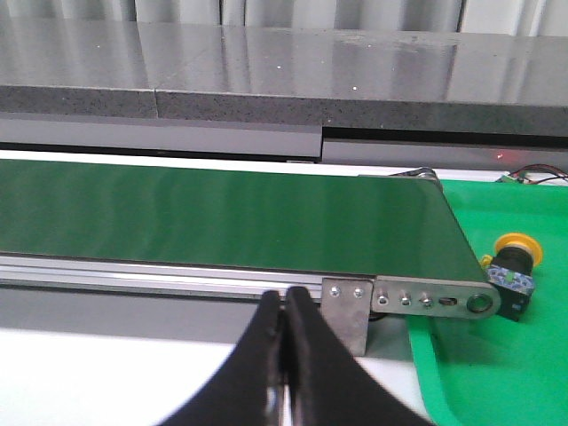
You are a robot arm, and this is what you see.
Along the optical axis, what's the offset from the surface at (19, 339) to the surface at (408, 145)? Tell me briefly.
Approximately 26.2 cm.
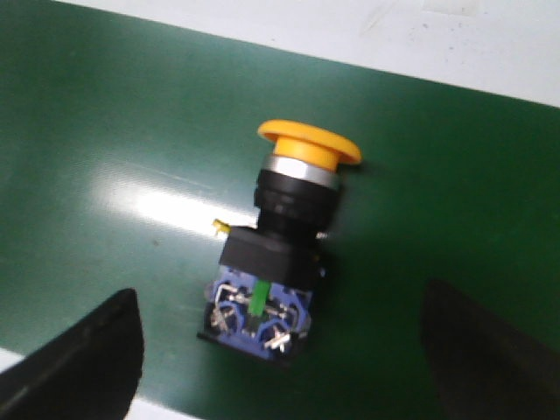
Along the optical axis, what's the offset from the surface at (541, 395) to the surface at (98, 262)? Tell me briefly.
Approximately 11.0 cm.
